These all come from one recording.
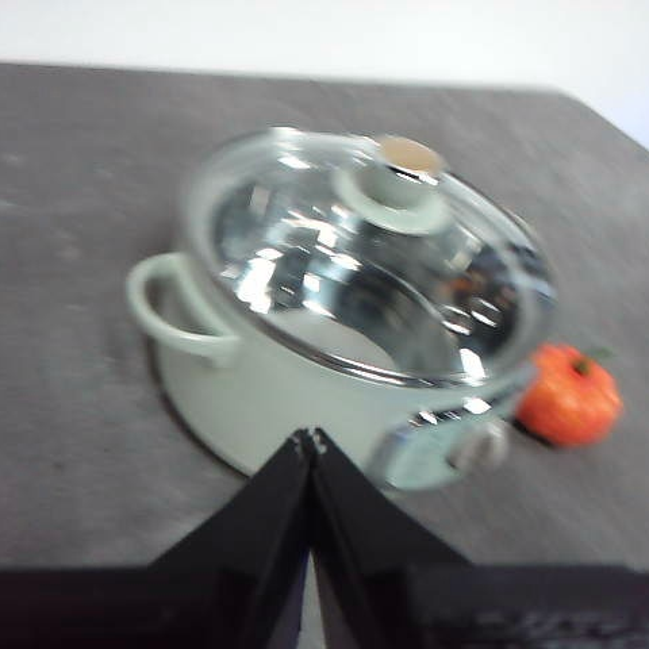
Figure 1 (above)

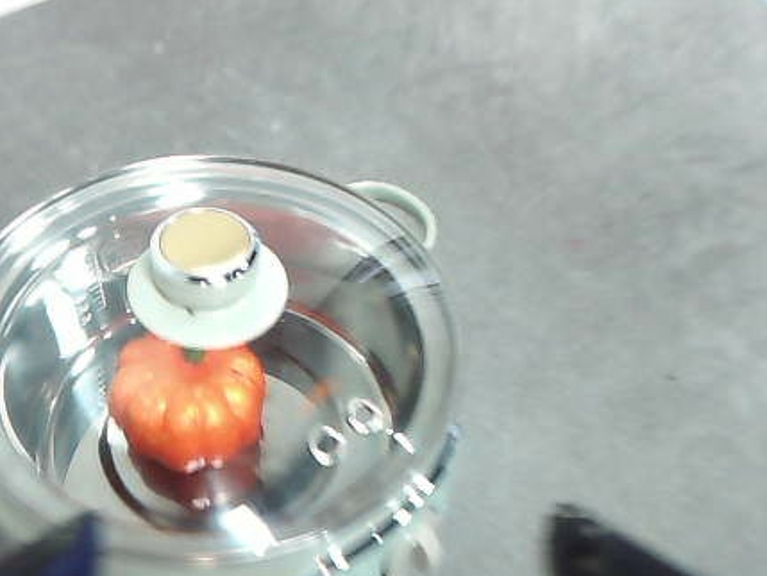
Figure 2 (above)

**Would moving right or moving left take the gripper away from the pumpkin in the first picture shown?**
left

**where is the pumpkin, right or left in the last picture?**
left

